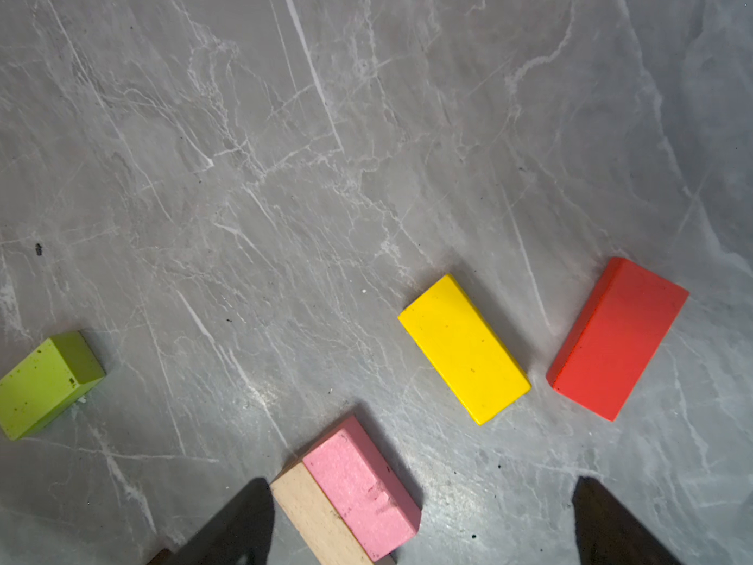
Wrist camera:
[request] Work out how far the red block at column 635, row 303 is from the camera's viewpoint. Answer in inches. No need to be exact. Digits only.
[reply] 6
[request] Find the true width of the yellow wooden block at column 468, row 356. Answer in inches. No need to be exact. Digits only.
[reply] 1
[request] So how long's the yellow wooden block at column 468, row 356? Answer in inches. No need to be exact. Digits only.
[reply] 2
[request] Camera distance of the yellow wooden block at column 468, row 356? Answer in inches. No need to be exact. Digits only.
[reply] 6
